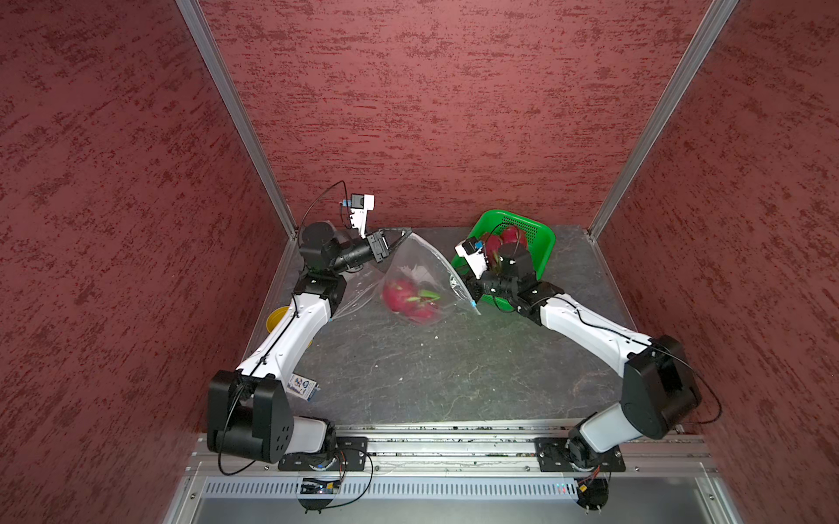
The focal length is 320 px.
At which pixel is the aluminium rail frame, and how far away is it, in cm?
(423, 460), 75.2 cm
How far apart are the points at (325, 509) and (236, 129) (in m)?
1.006
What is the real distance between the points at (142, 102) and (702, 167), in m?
1.247
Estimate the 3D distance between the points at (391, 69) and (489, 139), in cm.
34.3
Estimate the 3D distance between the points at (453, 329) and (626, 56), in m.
0.860
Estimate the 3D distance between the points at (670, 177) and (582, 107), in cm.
31.7
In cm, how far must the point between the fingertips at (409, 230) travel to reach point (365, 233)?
10.3
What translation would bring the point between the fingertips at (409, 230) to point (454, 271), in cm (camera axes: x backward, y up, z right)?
-2.4, -9.2, 10.2
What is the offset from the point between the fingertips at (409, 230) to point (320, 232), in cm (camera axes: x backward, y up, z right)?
12.1, -1.5, -15.6
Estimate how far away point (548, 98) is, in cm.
87.8
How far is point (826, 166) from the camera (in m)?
0.540
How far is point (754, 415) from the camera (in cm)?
65.4
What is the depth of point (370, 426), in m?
0.813
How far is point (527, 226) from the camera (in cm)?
114.8
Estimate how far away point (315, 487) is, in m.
0.727
